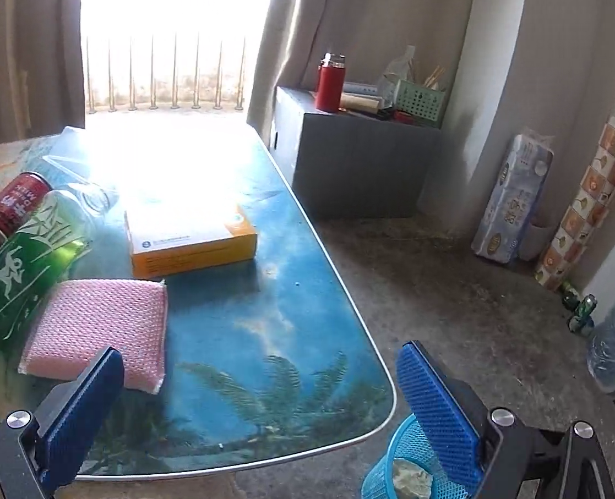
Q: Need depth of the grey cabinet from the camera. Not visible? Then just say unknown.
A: 111.8 centimetres
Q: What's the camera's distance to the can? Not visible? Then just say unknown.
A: 21.9 centimetres
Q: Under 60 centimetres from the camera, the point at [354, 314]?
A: Yes
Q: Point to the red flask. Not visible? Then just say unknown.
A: [331, 81]
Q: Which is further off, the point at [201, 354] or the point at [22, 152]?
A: The point at [22, 152]
